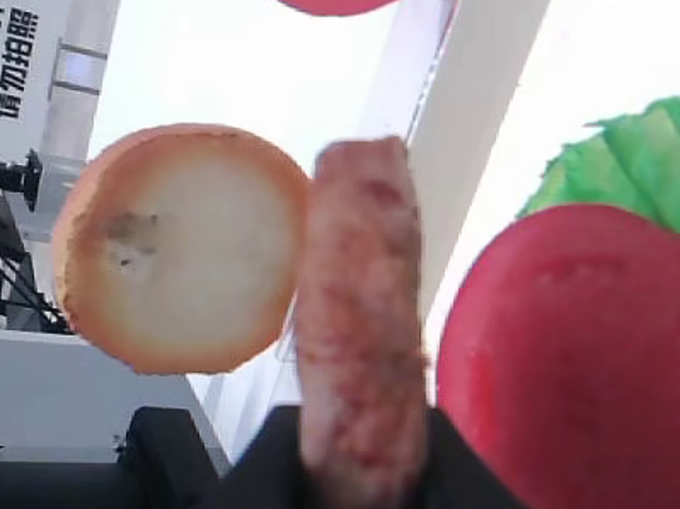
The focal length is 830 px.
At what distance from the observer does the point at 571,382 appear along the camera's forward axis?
0.552ft

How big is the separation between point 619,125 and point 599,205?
2.0cm

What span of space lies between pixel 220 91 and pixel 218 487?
380 millimetres

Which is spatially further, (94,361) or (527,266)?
(94,361)

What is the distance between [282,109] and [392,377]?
30.1cm

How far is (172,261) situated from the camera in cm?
28.6

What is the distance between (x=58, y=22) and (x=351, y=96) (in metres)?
2.679

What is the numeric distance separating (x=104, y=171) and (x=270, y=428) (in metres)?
0.179

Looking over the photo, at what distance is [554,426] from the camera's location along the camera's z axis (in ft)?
0.560

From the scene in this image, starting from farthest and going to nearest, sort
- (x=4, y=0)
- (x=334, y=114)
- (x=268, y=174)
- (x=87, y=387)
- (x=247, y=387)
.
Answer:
(x=4, y=0)
(x=87, y=387)
(x=247, y=387)
(x=334, y=114)
(x=268, y=174)

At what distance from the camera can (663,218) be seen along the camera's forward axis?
0.164 metres

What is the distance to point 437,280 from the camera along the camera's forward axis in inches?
10.23

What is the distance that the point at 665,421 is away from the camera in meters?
0.150

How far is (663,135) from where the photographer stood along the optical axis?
166 millimetres

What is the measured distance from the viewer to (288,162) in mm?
296

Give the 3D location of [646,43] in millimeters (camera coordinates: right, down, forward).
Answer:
(74, -51, 202)

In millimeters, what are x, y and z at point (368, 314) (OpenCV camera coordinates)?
(3, 7, 95)

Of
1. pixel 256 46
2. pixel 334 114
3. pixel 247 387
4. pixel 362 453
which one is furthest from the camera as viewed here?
pixel 256 46

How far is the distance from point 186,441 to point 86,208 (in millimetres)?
209

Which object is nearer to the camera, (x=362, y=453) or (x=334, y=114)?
(x=362, y=453)

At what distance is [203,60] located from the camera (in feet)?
1.577

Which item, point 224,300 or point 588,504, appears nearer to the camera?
point 588,504

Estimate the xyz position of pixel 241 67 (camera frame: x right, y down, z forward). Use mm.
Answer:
(-50, -95, 430)
